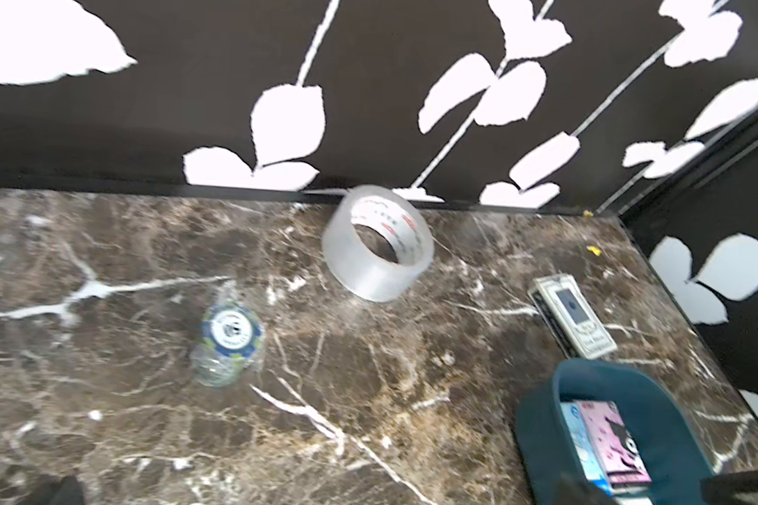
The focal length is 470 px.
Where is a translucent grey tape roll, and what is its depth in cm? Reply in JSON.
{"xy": [372, 208], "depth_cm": 47.5}
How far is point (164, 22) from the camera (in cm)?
32.8
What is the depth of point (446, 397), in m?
0.415
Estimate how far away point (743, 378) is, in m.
0.684
